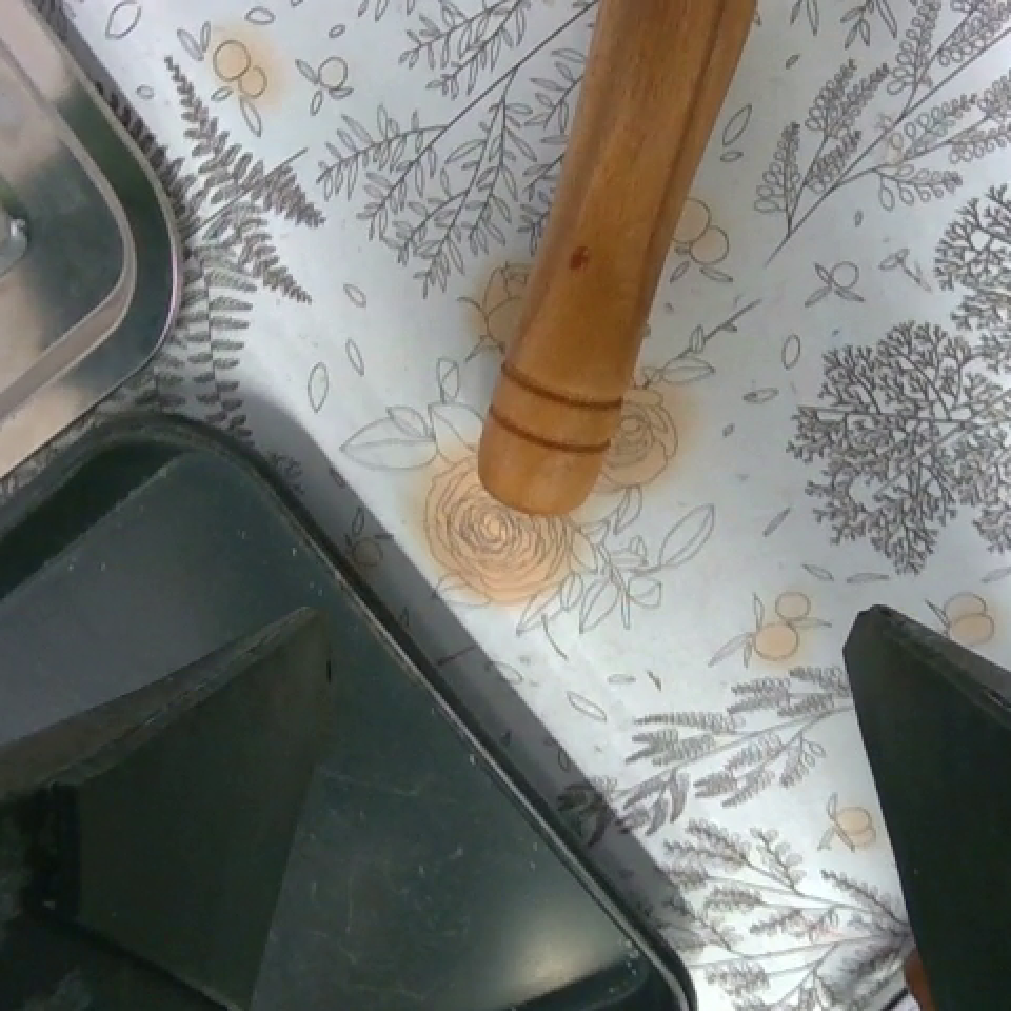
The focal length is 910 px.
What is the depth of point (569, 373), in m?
0.19
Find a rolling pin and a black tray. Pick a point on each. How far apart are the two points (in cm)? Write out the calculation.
Rolling pin: at (662, 57), depth: about 16.6 cm
Black tray: at (154, 548), depth: about 25.6 cm
Offset in the image plane: about 16.5 cm
Depth offset = 25.6 - 16.6 = 9.0 cm
Straight-line distance = sqrt(offset in the image plane^2 + depth offset^2) = sqrt(16.5^2 + 9.0^2) = 18.8 cm
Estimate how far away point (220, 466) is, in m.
0.24
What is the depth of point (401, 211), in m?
0.21
